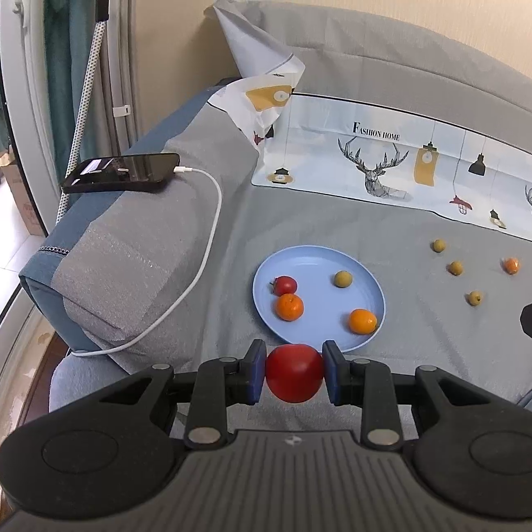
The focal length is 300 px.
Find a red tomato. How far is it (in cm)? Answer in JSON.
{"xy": [294, 373], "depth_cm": 12.7}
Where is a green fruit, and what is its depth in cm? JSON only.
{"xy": [343, 279], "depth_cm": 47.2}
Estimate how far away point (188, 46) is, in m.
0.711
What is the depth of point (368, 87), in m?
0.639
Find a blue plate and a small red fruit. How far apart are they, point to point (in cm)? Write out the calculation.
Blue plate: at (305, 262), depth ≈ 49.8 cm
Small red fruit: at (284, 285), depth ≈ 43.7 cm
Difference across the image ≈ 4.7 cm
Depth difference = 49.8 - 43.7 = 6.1 cm
Total distance = √(difference across the image² + depth difference²) = √(4.7² + 6.1²) = 7.7 cm
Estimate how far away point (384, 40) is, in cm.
56.4
